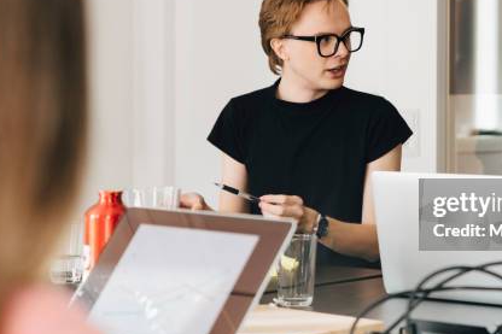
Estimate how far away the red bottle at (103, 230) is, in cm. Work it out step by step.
Endpoints: (122, 191), (85, 260)
Actual size ≈ 14.1 cm
Size in the image = √((122 - 85)² + (260 - 191)²) = 78 px
Focal length ≈ 930 px
Distance = focal length · actual size / size in the image = 930 · 14.1 / 78 = 168.1 cm
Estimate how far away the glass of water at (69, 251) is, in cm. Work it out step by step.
Endpoints: (76, 223), (64, 285)
Actual size ≈ 13.1 cm
Size in the image = √((76 - 64)² + (285 - 223)²) = 63 px
Distance = focal length · actual size / size in the image = 930 · 13.1 / 63 = 193.4 cm
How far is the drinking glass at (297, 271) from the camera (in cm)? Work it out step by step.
Endpoints: (299, 233), (292, 308)
Actual size ≈ 13.2 cm
Size in the image = √((299 - 292)² + (308 - 233)²) = 75 px
Distance = focal length · actual size / size in the image = 930 · 13.2 / 75 = 163.7 cm
